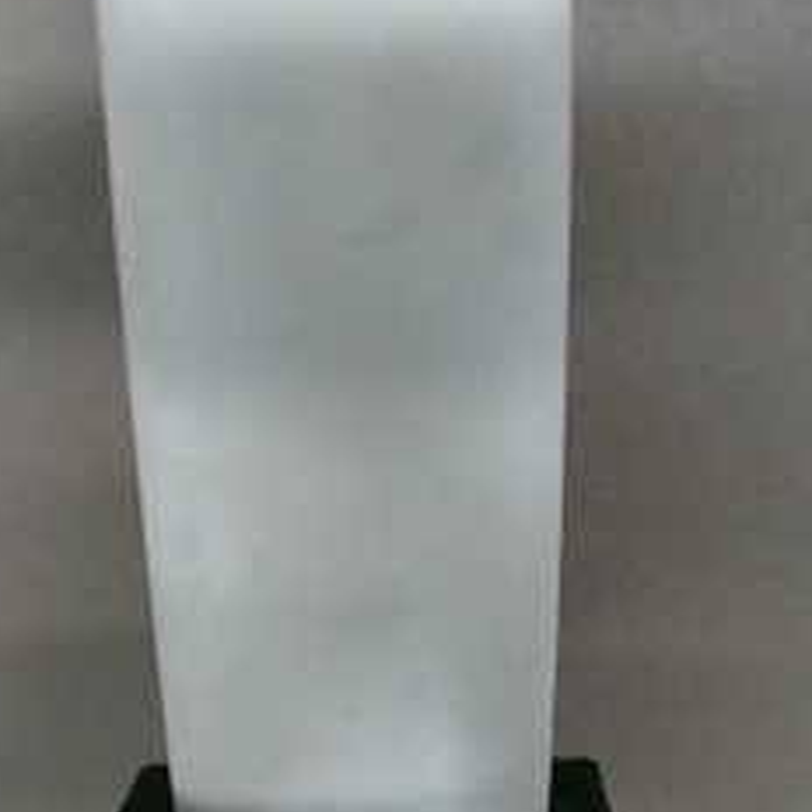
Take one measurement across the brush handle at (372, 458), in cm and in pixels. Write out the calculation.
Physical size ~ 4.1 cm
Edges: (138, 458), (561, 458)
Size in the image = 561 - 138 = 423 px
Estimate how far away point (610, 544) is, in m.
0.192
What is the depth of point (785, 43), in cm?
17.1
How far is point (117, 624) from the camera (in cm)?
20.1
